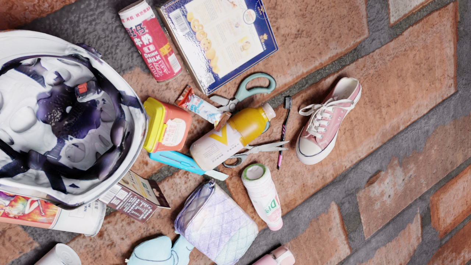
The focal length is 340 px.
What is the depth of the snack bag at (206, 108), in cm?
66.1
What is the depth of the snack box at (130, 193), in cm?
61.8
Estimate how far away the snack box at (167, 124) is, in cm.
63.0
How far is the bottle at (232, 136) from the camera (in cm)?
69.5
